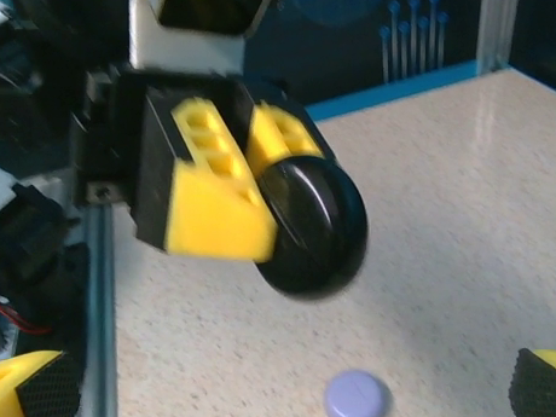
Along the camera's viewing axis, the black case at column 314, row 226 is 5.6 inches out.
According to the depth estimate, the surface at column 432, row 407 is 15.2 inches from the camera.
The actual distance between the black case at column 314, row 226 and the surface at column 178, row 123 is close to 2.4 inches.
